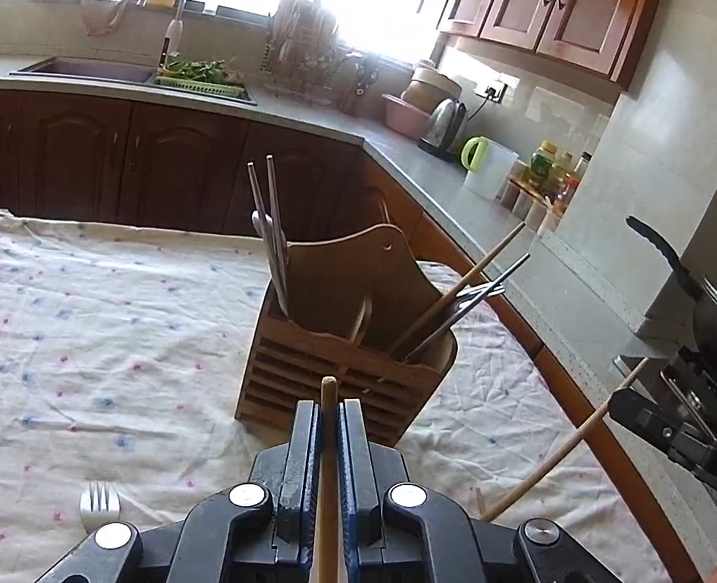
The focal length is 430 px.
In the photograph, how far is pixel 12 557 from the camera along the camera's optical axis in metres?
0.17

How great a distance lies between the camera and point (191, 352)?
0.39 m

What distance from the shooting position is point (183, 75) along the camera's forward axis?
1.17 metres

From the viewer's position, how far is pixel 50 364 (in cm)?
30.7

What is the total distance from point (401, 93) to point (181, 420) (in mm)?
1723

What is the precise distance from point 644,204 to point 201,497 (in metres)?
0.96

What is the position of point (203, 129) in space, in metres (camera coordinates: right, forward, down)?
(-0.439, 1.142, -0.472)

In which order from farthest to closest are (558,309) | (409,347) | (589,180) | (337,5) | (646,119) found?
(337,5), (589,180), (646,119), (558,309), (409,347)

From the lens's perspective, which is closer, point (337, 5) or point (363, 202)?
point (363, 202)

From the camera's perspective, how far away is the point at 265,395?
13.29 inches

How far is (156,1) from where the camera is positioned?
4.049 ft

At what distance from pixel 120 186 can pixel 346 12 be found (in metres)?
1.12

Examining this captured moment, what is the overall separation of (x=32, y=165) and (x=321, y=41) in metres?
1.08

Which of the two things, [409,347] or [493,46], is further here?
[493,46]

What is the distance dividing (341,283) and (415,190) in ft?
2.40

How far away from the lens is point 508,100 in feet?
4.94

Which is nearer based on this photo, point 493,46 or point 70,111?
point 70,111

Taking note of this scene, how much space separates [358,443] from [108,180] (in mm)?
1318

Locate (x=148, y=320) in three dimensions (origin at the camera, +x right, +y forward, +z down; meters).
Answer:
(-0.212, 0.403, 0.029)

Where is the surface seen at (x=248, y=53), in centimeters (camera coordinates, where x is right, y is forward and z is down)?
(-41.0, 148.3, -93.5)

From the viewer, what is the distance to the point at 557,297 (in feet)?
2.45

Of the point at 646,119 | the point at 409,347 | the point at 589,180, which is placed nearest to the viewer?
the point at 409,347

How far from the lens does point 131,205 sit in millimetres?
1194
